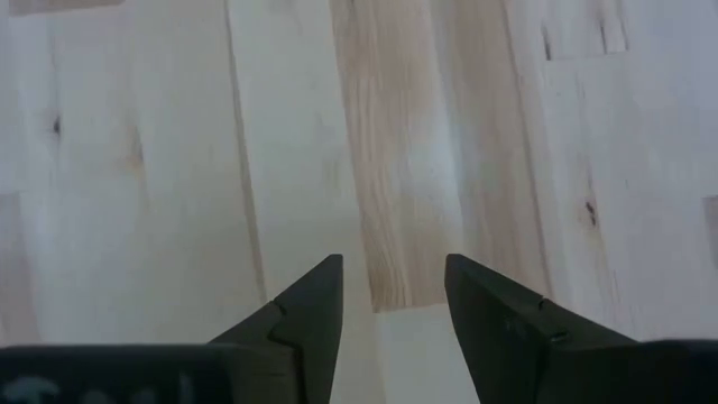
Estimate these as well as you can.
Operator: distance camera the surface at x=650, y=25
(Unit: centimetres) Return JSON.
Robot: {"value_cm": 16.6}
Operator: What distance separates the surface at x=94, y=144 from the camera? (Unit: centimetres) Return JSON.
Robot: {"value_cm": 15.5}
Operator: Quick one: depth of the surface at x=74, y=66? (Unit: centimetres) Return JSON.
Robot: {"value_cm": 15.5}
Operator: Depth to the surface at x=461, y=143, please. (Unit: centimetres) Return JSON.
Robot: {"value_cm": 16.1}
Operator: Depth to the surface at x=193, y=240, please. (Unit: centimetres) Return JSON.
Robot: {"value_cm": 15.6}
Operator: Estimate depth: the surface at x=403, y=201. (Unit: centimetres) Return JSON.
Robot: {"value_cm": 16.0}
